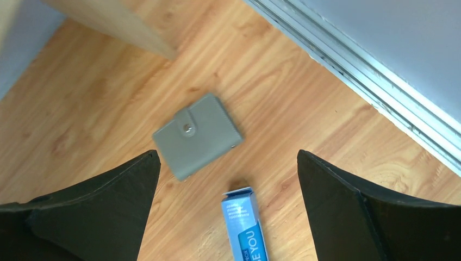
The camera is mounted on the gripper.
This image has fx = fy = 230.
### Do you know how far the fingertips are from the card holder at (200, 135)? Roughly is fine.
16cm

